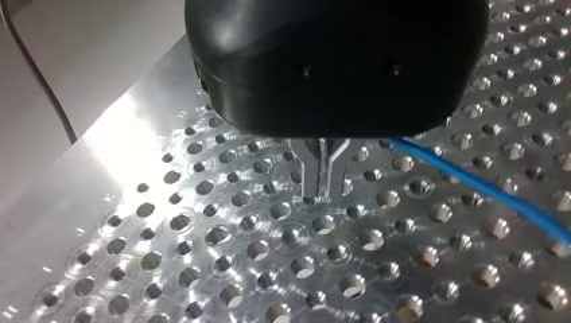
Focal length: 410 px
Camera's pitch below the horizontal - 47°
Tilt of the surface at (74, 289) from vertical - 90°
